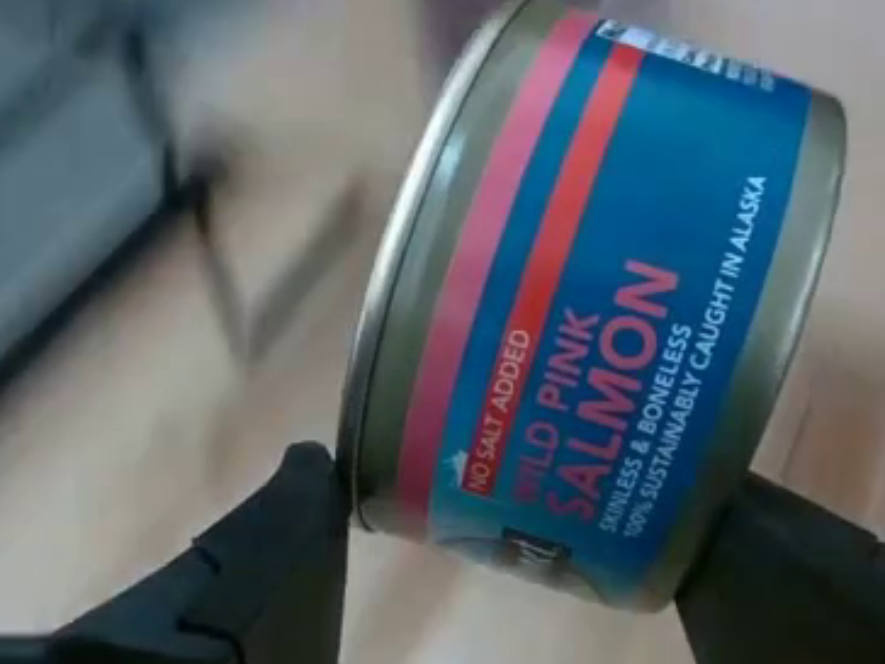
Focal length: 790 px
1. How far should the jaws open to grab the blue-and-pink label at pixel (626, 215) in inches?
1.2
2. Along whichever side is longest, how long is the blue-and-pink label at pixel (626, 215) in inches?
2.6
3. How far back from the lens is the blue-and-pink label at pixel (626, 215) in inches?
3.2
